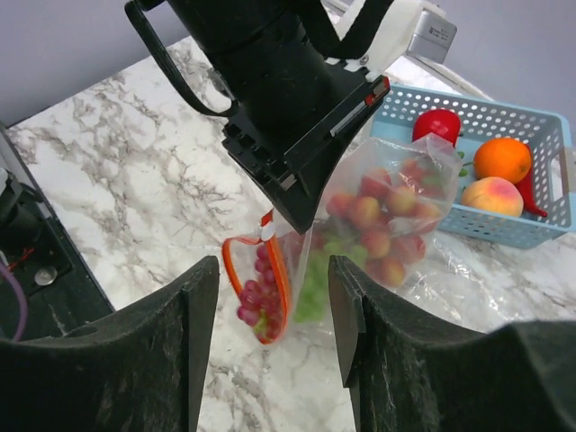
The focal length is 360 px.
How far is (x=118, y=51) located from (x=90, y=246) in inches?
17.11

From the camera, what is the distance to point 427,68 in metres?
0.712

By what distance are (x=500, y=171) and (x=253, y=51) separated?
0.481m

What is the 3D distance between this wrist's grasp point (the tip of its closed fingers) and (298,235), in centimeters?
15.6

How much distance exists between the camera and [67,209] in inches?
22.43

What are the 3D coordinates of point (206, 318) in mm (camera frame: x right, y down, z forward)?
(-29, 35, 122)

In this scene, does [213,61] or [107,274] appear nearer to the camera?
[213,61]

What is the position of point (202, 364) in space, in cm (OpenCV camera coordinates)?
(-2.9, 4.9, 11.7)

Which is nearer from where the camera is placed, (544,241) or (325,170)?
(325,170)

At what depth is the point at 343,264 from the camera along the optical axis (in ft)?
0.422

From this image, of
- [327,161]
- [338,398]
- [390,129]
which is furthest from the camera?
[390,129]

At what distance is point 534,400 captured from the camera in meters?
0.033

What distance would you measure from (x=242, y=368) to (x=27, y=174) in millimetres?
499

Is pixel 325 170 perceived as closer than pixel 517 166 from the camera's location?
Yes

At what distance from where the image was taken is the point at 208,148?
2.047 feet

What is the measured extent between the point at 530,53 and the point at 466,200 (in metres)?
0.292

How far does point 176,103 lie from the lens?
67.4 cm

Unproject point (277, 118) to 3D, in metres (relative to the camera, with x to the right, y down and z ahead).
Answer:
(-0.007, -0.057, 0.202)

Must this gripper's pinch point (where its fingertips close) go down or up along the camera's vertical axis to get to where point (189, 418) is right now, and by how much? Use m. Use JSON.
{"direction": "down", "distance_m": 0.039}

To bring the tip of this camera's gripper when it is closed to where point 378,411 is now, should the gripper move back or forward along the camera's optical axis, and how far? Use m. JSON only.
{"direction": "back", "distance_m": 0.073}

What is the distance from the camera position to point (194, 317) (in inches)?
4.21

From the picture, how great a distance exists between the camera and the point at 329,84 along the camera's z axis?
8.17 inches

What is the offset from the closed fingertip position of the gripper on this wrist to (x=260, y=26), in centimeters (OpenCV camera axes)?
(-0.7, -10.6, 1.2)

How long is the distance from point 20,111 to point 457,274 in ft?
2.764

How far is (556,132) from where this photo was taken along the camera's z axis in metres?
0.535

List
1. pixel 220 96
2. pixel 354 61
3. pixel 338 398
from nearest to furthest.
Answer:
pixel 354 61, pixel 338 398, pixel 220 96

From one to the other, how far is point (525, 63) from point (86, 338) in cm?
74.3
